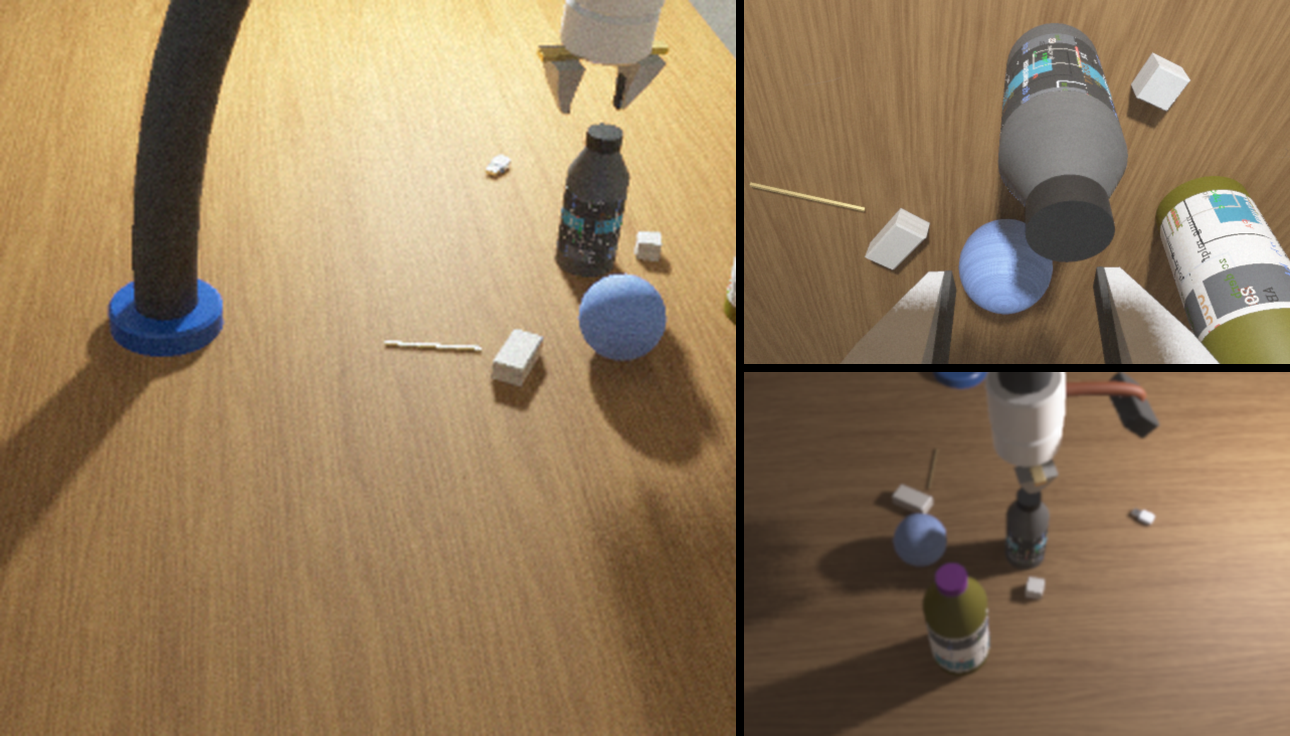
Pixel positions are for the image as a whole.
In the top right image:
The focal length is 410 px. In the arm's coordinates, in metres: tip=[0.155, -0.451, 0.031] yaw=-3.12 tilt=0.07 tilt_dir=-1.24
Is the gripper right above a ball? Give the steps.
Ball: at (1002, 268)
Spot straight below the gripper: (1025, 195)
Gap right in the picture ≈ -0.016 m
Gap up in the picture ≈ -0.108 m
Picture right, in the arm's axes = (cos(yaw), sin(yaw)) = (cos(-3.12), sin(-3.12)) = (-1.000, -0.022)
Picture up, in the arm's axes = (-sin(yaw), cos(yaw)) = (0.022, -1.000)
Move = gap right · picture right + gap up · picture up = -0.016 · (-1.000, -0.022) + (-0.108) · (0.022, -1.000) = (0.014, 0.108) m
New position = tip + move = (0.155, -0.451) + (0.014, 0.108) = (0.169, -0.343) m
Distance to move = √(0.014² + 0.108²) = 0.109 m
Lined up (within 0.02 m)? 0.109 ≥ 0.02, so no
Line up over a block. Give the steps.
Block: at (1159, 83)
Spot straight below the gripper: (1025, 195)
Gap right in the picture ≈ 0.071 m
Gap up in the picture ≈ -0.001 m
Picture right, in the arm's axes = (cos(yaw), sin(yaw)) = (cos(-3.12), sin(-3.12)) = (-1.000, -0.022)
Picture up, in the arm's axes = (-sin(yaw), cos(yaw)) = (0.022, -1.000)
Move = gap right · picture right + gap up · picture up = 0.071 · (-1.000, -0.022) + (-0.001) · (0.022, -1.000) = (-0.071, -0.001) m
New position = tip + move = (0.155, -0.451) + (-0.071, -0.001) = (0.084, -0.452) m
Distance to move = √((-0.071)² + (-0.001)²) = 0.071 m
Lined up before moving (within 0.02 m)? 0.071 ≥ 0.02, so no
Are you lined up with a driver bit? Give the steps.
Driver bit: at (807, 196)
Spot straight below the gripper: (1025, 195)
Gap right in the picture ≈ -0.156 m
Gap up in the picture ≈ -0.093 m
Picture right, in the arm's axes = (cos(yaw), sin(yaw)) = (cos(-3.12), sin(-3.12)) = (-1.000, -0.022)
Picture up, in the arm's axes = (-sin(yaw), cos(yaw)) = (0.022, -1.000)
Move = gap right · picture right + gap up · picture up = -0.156 · (-1.000, -0.022) + (-0.093) · (0.022, -1.000) = (0.154, 0.096) m
New position = tip + move = (0.155, -0.451) + (0.154, 0.096) = (0.309, -0.355) m
Distance to move = √(0.154² + 0.096²) = 0.181 m
Lined up (within 0.02 m)? 0.181 ≥ 0.02, so no
